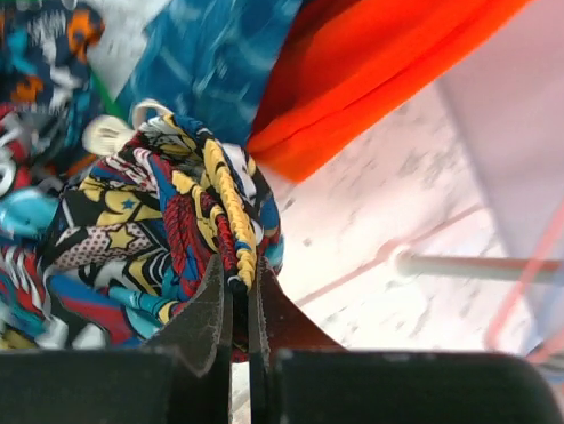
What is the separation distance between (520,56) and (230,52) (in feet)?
1.468

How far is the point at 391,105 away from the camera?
0.290 m

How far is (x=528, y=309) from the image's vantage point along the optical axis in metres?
0.766

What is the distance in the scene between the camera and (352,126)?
0.322m

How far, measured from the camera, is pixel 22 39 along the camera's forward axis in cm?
38.7

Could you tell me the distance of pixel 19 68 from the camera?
15.16 inches

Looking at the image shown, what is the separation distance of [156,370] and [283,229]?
54.1 centimetres

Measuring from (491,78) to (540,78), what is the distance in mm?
66

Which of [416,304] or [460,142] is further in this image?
[460,142]

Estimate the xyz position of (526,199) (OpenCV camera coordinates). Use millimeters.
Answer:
(364, -19, 690)

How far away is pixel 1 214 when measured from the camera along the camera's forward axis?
31.9 cm

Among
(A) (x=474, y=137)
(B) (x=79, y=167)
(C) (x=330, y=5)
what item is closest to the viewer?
(C) (x=330, y=5)

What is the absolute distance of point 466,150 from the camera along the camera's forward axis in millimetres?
729

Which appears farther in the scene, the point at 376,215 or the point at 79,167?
the point at 376,215

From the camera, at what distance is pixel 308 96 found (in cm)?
34.8

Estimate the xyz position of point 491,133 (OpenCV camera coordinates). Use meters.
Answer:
(0.311, -0.118, 0.684)

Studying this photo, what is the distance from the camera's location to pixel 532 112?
621 millimetres

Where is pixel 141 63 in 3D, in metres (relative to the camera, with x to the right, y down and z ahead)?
(-0.161, -0.169, 0.493)

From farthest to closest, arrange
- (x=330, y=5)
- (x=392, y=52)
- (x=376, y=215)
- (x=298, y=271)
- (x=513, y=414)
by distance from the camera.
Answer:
1. (x=376, y=215)
2. (x=298, y=271)
3. (x=330, y=5)
4. (x=392, y=52)
5. (x=513, y=414)

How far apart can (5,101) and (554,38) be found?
61.5cm

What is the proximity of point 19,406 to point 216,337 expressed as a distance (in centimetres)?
5.2

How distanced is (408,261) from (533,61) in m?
0.302
